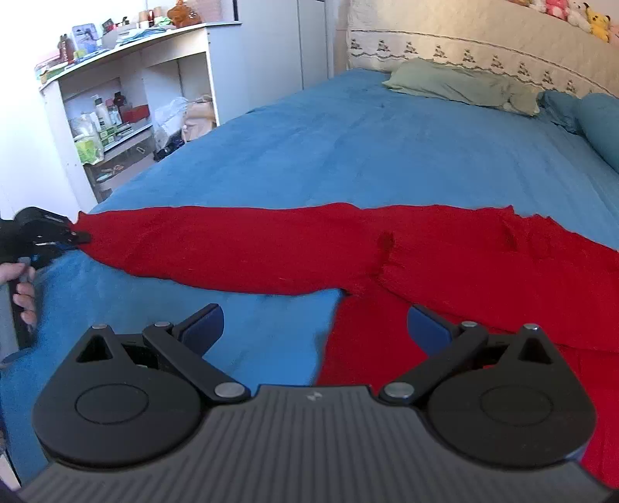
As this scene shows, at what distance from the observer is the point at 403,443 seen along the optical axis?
0.04m

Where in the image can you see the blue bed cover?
(368, 147)

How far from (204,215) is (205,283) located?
0.411 feet

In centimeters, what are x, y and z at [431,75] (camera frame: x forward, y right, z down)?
(103.8, 51.8, -77.6)

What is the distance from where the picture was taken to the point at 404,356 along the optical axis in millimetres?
216

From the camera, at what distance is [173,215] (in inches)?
14.22

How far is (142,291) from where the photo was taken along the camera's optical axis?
0.26 m

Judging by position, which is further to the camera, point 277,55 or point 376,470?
point 277,55

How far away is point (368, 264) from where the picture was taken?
11.85 inches

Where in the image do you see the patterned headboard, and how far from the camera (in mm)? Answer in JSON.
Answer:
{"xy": [464, 42], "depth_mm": 1110}

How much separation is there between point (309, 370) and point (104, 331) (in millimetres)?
162

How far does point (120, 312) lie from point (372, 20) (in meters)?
1.78

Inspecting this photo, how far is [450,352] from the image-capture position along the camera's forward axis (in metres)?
0.07

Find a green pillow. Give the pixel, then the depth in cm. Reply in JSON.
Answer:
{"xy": [464, 83], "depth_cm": 100.3}

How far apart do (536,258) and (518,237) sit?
0.128ft

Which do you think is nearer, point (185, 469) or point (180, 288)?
point (185, 469)

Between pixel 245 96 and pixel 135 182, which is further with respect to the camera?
pixel 245 96

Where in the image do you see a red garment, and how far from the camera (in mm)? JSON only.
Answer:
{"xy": [270, 247], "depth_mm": 316}

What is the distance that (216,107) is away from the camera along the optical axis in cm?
85.6

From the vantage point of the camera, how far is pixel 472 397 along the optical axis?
0.170ft

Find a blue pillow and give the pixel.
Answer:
(596, 120)

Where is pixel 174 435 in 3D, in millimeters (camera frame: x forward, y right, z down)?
(42, -27, 36)
